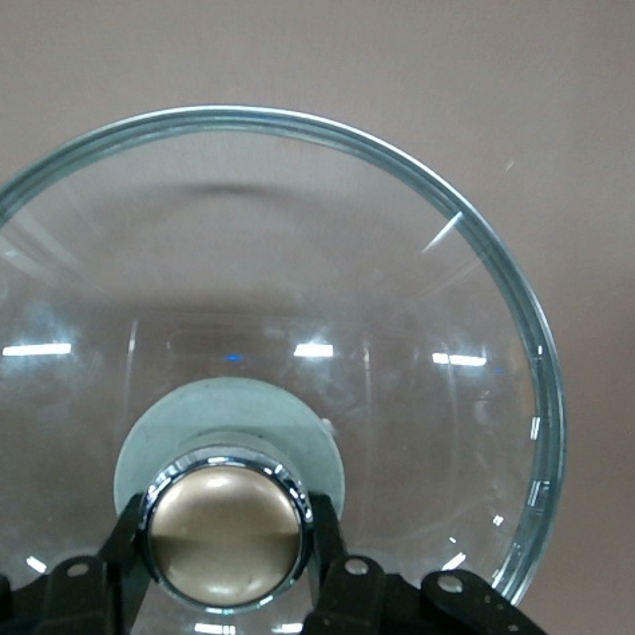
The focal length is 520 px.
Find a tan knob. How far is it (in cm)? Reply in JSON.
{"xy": [223, 528], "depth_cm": 13.2}
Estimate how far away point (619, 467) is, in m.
0.304
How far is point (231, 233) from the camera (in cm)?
27.0
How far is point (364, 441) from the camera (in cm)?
28.4
